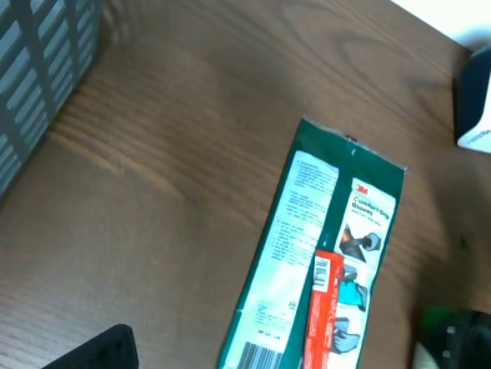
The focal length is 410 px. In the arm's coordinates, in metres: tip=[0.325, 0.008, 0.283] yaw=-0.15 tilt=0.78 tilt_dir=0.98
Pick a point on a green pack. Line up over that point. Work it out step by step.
Green pack: pixel (340, 185)
Going straight down, the gripper lands at: (165, 312)
Gap right in the image ~ 0.167 m
Gap up in the image ~ 0.131 m
Image right, in the arm's axes = (cos(yaw), sin(yaw)) = (cos(-0.15), sin(-0.15)) = (0.989, -0.149)
Image up, in the arm's axes = (-sin(yaw), cos(yaw)) = (0.149, 0.989)
Move = gap right * image right + gap up * image up = 0.167 * (0.989, -0.149) + 0.131 * (0.149, 0.989) = (0.185, 0.105) m
Goal = tip + move = (0.325, 0.008) + (0.185, 0.105) = (0.510, 0.113) m
Distance to move = sqrt(0.185**2 + 0.105**2) = 0.213 m
Lined up before moving (within 0.02 m)? 0.213 >= 0.02, so no
